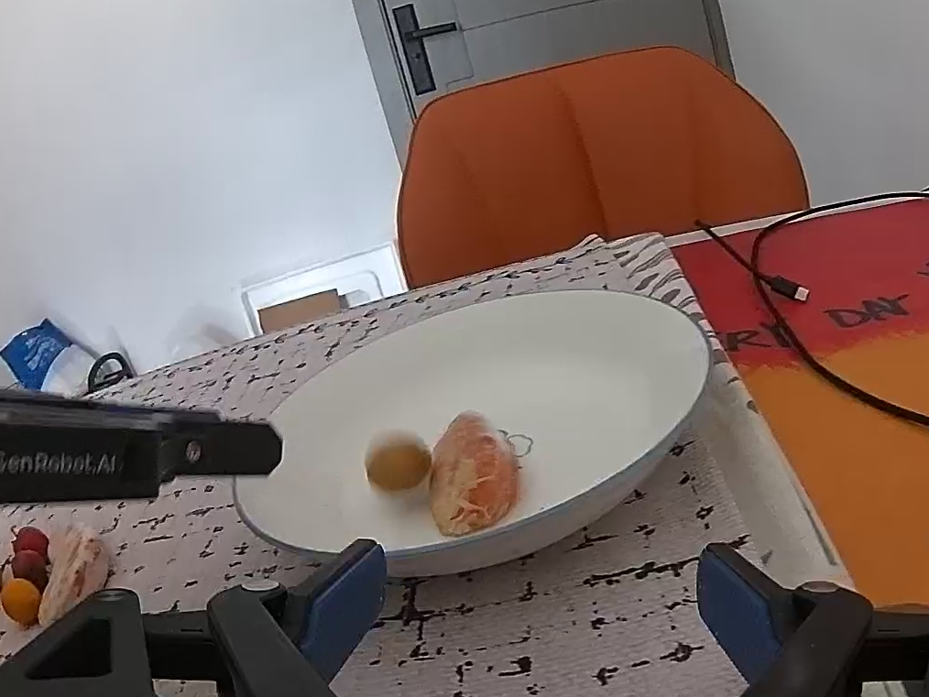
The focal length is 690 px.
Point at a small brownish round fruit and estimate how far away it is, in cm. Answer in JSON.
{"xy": [398, 460], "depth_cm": 28.5}
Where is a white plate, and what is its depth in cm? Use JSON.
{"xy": [592, 376], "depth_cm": 32.2}
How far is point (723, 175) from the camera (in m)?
0.761
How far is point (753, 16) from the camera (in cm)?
133.1
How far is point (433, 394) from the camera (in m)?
0.348
